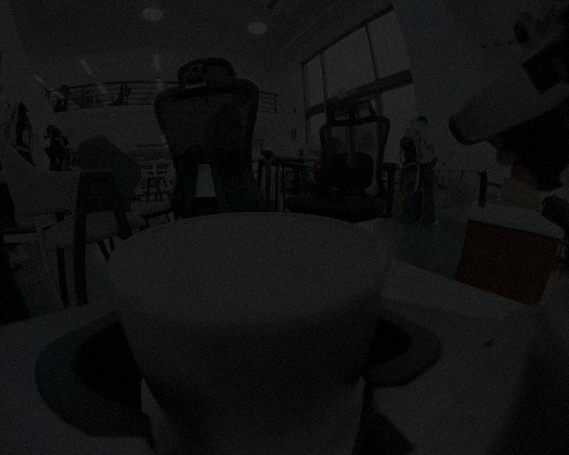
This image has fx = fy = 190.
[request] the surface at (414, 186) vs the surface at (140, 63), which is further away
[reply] the surface at (140, 63)
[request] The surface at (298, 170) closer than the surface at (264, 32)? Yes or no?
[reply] yes
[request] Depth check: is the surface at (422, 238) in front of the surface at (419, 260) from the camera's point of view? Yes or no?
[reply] no
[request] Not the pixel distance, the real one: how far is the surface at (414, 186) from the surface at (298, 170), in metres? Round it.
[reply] 2.0 m
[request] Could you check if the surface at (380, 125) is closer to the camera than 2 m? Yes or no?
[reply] yes
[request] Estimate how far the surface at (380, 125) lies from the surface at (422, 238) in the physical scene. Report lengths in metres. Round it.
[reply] 1.4 m
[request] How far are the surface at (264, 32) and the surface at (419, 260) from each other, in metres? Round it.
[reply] 6.7 m
